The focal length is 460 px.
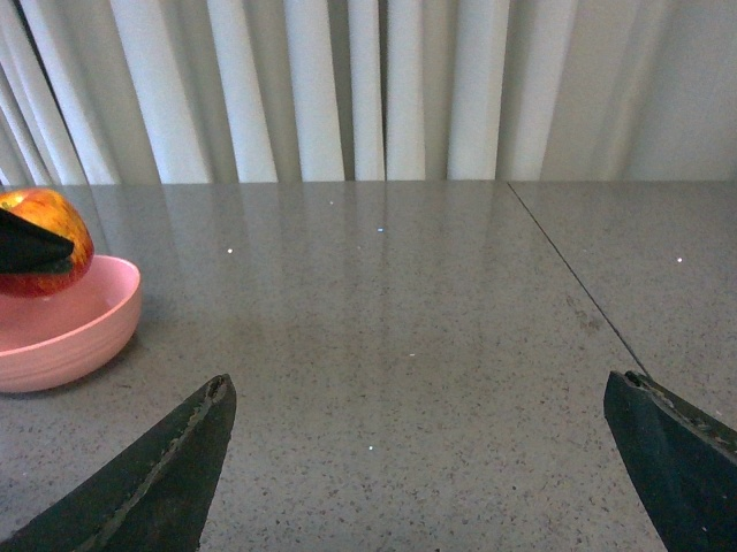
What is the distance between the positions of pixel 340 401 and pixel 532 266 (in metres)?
0.267

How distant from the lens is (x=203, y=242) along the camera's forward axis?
1.759 feet

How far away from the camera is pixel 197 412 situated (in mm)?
83

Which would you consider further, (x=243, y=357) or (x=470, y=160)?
(x=470, y=160)

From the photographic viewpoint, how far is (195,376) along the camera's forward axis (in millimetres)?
334

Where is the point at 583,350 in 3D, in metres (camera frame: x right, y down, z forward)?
(0.166, 0.053, 0.353)

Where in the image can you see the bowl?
(58, 328)

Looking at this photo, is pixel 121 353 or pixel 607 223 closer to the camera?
pixel 121 353

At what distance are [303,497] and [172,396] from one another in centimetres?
12.7

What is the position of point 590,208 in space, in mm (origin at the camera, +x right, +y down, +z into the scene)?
(296, -98, 610)

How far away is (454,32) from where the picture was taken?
628 millimetres

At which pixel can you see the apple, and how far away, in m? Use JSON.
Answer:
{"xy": [80, 236], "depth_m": 0.284}

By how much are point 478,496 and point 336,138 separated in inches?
22.13

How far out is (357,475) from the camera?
0.851 ft

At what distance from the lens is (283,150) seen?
710mm

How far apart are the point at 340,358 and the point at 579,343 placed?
0.189 meters

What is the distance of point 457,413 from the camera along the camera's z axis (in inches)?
11.76

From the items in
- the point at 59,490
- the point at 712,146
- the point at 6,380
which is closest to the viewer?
the point at 59,490

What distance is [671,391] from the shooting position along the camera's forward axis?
31.4 cm
